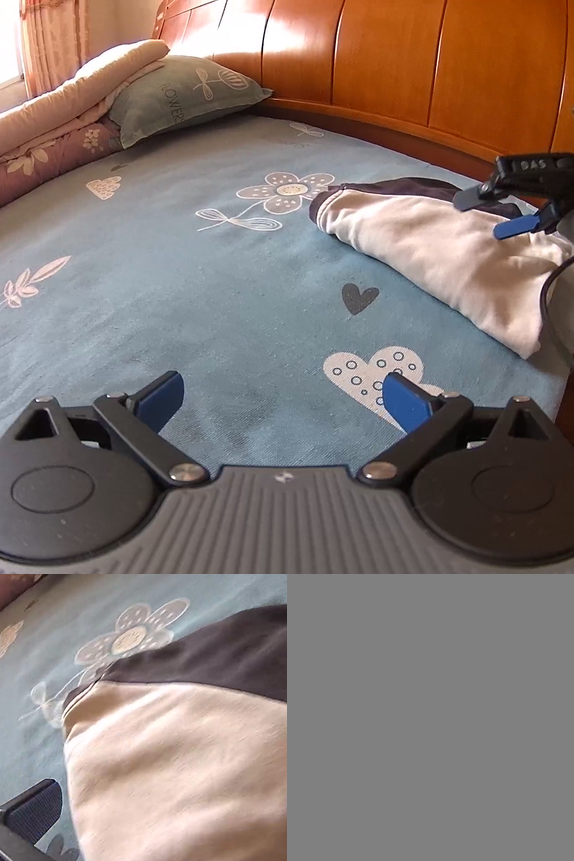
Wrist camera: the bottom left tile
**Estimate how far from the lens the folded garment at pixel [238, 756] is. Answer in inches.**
7.1 in

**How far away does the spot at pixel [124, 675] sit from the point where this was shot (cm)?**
28.4 cm

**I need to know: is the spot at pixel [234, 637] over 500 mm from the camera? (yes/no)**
no

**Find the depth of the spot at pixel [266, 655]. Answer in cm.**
21.7 cm

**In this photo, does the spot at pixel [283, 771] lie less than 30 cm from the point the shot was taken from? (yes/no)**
yes

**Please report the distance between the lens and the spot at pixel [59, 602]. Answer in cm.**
63.8 cm

